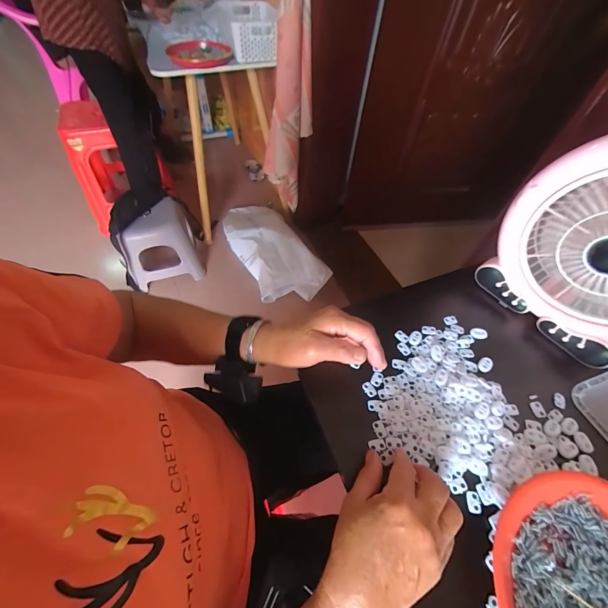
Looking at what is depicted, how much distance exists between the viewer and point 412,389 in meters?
0.37

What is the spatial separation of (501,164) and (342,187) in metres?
0.76

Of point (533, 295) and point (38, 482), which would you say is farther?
point (533, 295)

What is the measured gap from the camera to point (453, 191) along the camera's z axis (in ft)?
5.03

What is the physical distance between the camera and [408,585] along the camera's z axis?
0.744 ft

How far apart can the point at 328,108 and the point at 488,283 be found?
3.205 feet

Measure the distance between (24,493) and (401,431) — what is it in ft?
1.07

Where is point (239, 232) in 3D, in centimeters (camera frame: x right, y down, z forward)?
(-30.9, -33.9, 139.1)

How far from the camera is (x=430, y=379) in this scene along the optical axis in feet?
1.23

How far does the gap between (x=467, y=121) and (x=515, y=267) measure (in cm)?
118.8

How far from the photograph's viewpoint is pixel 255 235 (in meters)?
1.36

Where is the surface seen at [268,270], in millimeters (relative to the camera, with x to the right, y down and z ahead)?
(-164, -152, 1340)

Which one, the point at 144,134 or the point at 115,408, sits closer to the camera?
the point at 115,408

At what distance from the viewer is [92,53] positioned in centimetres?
88.5

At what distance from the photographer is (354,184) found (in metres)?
1.57

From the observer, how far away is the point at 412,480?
10.61 inches

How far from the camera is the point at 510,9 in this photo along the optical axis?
3.062 ft

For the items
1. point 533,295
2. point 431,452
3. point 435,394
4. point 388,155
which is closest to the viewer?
point 431,452

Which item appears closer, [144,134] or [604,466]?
[604,466]

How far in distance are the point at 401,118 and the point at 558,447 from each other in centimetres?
134.3

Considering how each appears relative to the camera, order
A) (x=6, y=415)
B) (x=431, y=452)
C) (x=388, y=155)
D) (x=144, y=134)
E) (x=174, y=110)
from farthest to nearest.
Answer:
(x=174, y=110)
(x=388, y=155)
(x=144, y=134)
(x=431, y=452)
(x=6, y=415)

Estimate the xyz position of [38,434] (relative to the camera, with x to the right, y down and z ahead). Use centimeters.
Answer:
(-17.1, 8.4, 18.8)

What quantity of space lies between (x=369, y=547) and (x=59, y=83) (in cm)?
239.6
